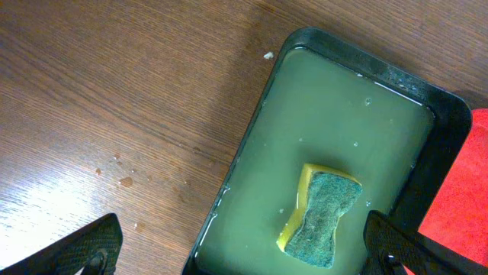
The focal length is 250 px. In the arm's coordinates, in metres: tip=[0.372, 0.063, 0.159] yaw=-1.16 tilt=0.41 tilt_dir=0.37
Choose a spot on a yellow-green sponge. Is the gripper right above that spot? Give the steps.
Yellow-green sponge: at (329, 189)
Going straight down, the gripper lands at: (241, 162)
Gap right in the image: about 0.086 m
Gap up in the image: about -0.022 m
Image right, in the arm's axes = (cos(yaw), sin(yaw)) = (cos(-1.16), sin(-1.16)) = (0.399, -0.917)
Image up, in the arm's axes = (-sin(yaw), cos(yaw)) = (0.917, 0.399)
Move = gap right * image right + gap up * image up = 0.086 * (0.399, -0.917) + (-0.022) * (0.917, 0.399) = (0.014, -0.088) m
New position = tip + move = (0.372, 0.063) + (0.014, -0.088) = (0.386, -0.025) m
Distance to move = sqrt(0.014^2 + (-0.088)^2) = 0.089 m
Lined up (within 0.02 m)? 0.089 >= 0.02, so no
